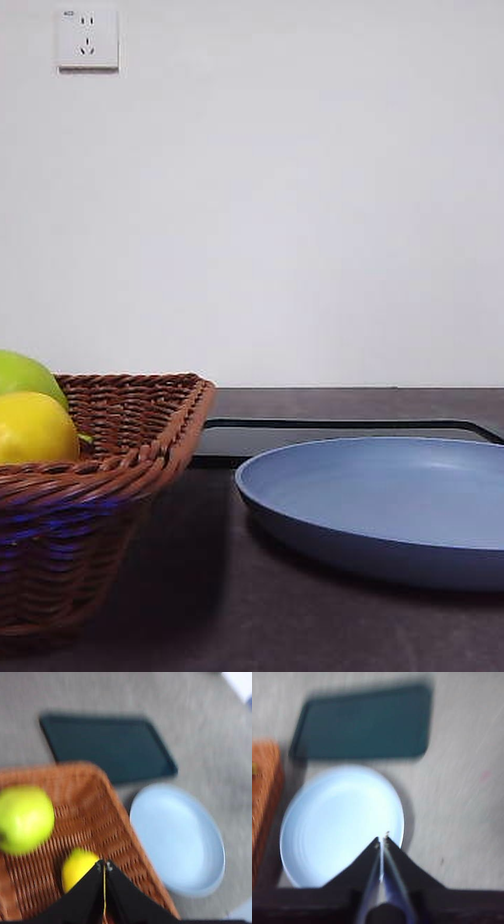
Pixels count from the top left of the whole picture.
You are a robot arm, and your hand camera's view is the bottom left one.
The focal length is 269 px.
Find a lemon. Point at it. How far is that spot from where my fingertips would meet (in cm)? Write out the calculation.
Where the fingertips would meet: at (104, 868), depth ~ 13.3 cm
Lemon: at (76, 868), depth ~ 30.9 cm
Forward = object depth - fingertip depth = 30.9 - 13.3 = 17.6 cm
Right of the fingertips ~ -3.2 cm
Down from the fingertips ~ 3.5 cm
Total distance = sqrt(forward**2 + right**2 + down**2) = sqrt(17.6**2 + (-3.2)**2 + 3.5**2) = 18.2 cm
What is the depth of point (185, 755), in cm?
63.5
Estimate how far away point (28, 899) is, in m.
0.318
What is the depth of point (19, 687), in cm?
49.2
